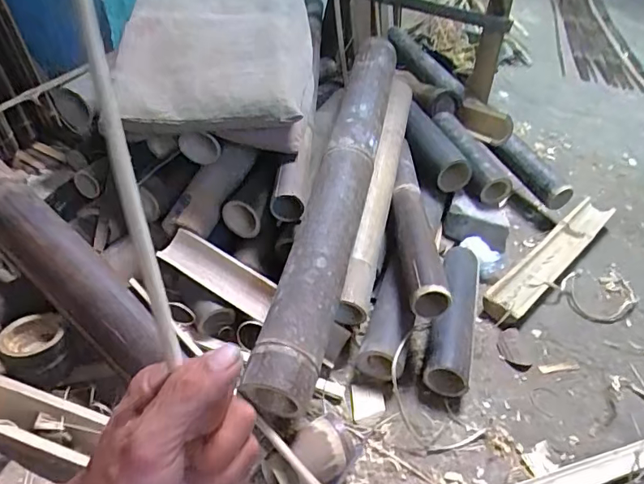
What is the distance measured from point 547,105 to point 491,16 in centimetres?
49.8

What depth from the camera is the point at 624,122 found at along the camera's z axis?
1.36m

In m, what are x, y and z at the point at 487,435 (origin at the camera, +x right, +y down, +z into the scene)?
(0.216, 0.253, 0.641)

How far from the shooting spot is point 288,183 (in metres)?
0.75

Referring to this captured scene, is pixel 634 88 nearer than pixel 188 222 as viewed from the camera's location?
No

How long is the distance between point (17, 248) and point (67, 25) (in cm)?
40.3

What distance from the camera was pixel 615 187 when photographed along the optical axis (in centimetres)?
112.4

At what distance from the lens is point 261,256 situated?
753mm

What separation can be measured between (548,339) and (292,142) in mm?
506

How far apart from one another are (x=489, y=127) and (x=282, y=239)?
0.54 m

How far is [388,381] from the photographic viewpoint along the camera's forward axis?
683 millimetres

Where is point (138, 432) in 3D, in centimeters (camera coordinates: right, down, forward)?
(-9.1, 9.4, 24.2)

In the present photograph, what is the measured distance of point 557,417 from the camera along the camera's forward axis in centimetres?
67.6

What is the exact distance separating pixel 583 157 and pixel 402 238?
0.73 metres

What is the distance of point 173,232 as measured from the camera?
2.456ft

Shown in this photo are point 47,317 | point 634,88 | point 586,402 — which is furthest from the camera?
point 634,88

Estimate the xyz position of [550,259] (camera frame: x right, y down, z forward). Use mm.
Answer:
(418, 32, 897)

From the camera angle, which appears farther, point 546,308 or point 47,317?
point 546,308

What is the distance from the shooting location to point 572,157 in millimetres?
1216

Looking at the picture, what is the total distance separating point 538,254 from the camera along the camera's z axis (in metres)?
0.90

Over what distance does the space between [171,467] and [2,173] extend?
0.59 metres

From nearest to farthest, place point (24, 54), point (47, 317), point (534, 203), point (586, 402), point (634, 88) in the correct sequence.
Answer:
point (47, 317)
point (586, 402)
point (24, 54)
point (534, 203)
point (634, 88)

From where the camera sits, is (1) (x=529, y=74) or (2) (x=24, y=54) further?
(1) (x=529, y=74)
